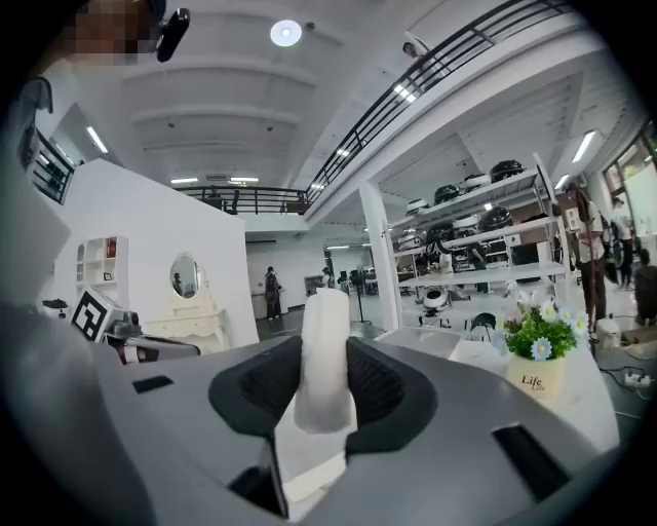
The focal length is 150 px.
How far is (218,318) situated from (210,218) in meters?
1.489

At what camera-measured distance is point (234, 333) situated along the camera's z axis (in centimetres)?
197.4

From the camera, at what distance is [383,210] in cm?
227.4

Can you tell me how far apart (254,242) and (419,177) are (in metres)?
4.829

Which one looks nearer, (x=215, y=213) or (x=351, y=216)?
(x=215, y=213)

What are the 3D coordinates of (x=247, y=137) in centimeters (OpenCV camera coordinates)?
(-291.4, -458.5, 445.3)

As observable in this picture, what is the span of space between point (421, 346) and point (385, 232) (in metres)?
2.043

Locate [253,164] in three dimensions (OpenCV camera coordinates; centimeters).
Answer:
(-329.6, -430.8, 589.8)

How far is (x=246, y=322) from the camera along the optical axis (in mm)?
2106

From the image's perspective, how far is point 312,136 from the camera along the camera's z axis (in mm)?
3920

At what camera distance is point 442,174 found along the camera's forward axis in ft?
7.792

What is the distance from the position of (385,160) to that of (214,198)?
161.27 inches

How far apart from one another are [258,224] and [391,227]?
10.748 ft

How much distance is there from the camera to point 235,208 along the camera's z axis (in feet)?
13.350

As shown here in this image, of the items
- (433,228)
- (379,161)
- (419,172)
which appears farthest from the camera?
(419,172)

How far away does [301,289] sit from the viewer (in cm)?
536.2

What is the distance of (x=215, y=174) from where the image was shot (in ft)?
18.642

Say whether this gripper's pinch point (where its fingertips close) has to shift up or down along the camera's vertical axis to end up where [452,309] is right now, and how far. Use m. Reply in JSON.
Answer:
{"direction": "down", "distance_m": 0.565}

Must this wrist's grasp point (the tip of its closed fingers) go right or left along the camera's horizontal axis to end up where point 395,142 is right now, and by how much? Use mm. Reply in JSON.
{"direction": "right", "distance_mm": 909}

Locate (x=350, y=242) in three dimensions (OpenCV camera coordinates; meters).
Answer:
(1.008, -0.785, 6.541)

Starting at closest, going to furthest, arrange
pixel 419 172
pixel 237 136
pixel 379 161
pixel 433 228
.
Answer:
1. pixel 433 228
2. pixel 379 161
3. pixel 419 172
4. pixel 237 136

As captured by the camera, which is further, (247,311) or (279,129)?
(279,129)

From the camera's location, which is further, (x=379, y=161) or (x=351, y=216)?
(x=351, y=216)

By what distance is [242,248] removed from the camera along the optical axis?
87.70 inches

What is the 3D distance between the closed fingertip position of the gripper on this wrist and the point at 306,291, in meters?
5.455

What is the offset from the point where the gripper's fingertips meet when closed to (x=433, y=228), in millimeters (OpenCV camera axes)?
(1273, -442, 1504)

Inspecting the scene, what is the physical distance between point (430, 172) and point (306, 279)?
15.548 ft
